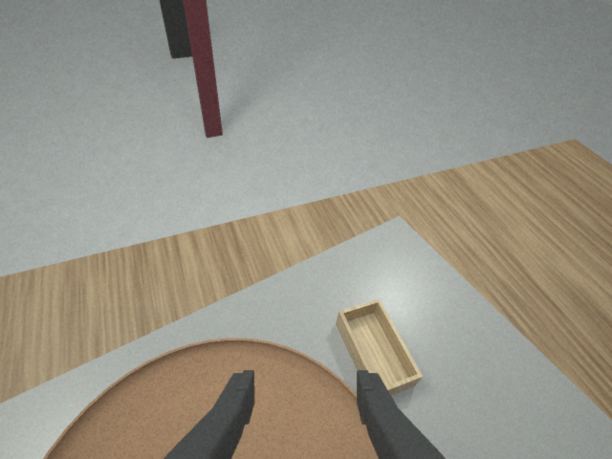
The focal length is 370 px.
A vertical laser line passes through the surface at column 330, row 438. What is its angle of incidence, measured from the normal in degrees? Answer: Around 2 deg
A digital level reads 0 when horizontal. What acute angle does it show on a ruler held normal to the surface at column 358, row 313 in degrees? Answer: Around 2 deg
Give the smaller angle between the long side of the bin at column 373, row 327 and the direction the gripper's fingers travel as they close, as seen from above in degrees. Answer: Around 69 deg
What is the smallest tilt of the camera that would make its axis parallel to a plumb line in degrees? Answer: Around 41 deg
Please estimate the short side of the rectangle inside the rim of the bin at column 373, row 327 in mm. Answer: Around 31 mm
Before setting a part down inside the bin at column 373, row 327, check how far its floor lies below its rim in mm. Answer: Around 18 mm
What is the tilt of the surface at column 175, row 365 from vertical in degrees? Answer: Around 61 deg
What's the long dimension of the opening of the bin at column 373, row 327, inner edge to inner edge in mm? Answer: Around 60 mm
